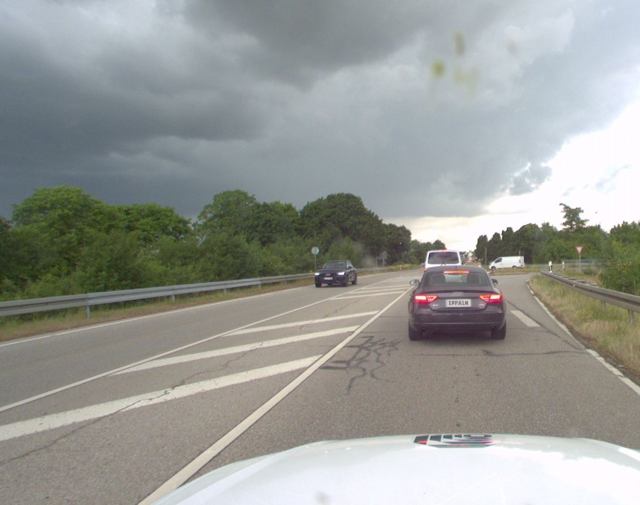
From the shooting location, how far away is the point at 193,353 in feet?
28.5

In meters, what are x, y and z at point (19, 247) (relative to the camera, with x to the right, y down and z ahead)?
(-21.67, -0.35, 43.45)

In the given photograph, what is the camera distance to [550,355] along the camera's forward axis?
6.67 metres

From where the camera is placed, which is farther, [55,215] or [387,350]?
[55,215]

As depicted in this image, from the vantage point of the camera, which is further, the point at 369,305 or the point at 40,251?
the point at 40,251

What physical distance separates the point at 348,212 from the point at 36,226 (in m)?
38.0

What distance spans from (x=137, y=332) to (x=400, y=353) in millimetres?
6621

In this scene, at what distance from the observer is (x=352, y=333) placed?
10.0 metres

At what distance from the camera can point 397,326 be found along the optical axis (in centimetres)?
1078

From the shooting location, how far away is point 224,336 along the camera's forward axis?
34.6ft

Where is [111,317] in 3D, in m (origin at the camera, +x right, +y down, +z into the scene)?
(-5.29, 1.74, 14.71)

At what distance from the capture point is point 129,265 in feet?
64.2

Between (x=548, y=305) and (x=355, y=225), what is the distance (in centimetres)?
5861

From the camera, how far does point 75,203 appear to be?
48.2m

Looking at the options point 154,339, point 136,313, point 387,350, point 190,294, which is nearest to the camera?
point 387,350

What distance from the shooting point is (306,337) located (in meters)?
9.85

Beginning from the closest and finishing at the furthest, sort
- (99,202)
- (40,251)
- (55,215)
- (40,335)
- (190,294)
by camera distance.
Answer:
(40,335) < (190,294) < (40,251) < (55,215) < (99,202)

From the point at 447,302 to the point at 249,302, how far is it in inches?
481

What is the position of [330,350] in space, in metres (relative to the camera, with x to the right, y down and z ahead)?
(0.24, 1.61, 8.11)

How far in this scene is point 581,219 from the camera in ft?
215

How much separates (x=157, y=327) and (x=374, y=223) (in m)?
60.9

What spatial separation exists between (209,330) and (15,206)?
4341 centimetres

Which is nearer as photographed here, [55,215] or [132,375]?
[132,375]
